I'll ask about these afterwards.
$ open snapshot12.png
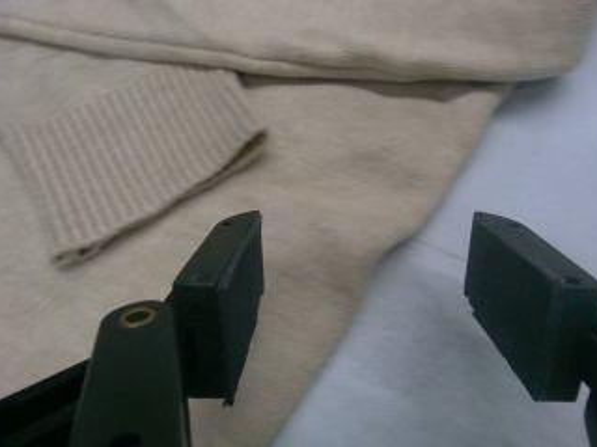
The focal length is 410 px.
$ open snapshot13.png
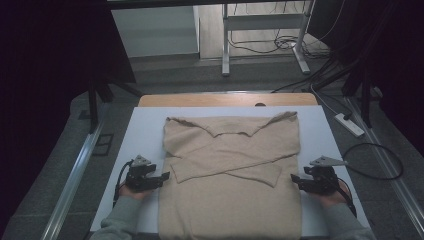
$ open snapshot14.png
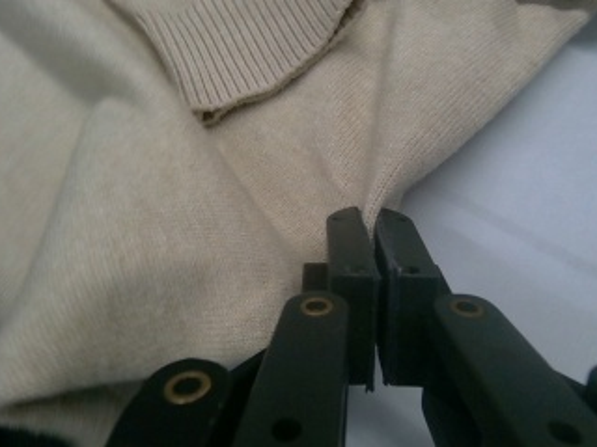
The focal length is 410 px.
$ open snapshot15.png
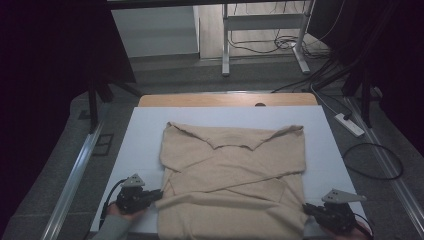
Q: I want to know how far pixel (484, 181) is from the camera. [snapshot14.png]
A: Depth: 5.7 in.
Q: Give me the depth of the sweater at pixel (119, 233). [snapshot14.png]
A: I'd say 4.1 in.
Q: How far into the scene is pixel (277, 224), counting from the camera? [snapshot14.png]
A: 5.2 in from the camera.
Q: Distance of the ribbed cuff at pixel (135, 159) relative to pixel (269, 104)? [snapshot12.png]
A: Approximately 2.1 in.
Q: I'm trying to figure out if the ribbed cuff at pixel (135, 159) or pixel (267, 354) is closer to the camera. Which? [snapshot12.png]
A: The closer one is pixel (267, 354).
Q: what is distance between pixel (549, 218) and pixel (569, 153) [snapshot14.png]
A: 1.1 in
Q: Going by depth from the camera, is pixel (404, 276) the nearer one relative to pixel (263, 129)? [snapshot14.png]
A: Yes
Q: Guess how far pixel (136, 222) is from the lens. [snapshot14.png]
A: I'd estimate 4.3 in.
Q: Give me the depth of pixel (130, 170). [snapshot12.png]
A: Looks like 5.8 in.
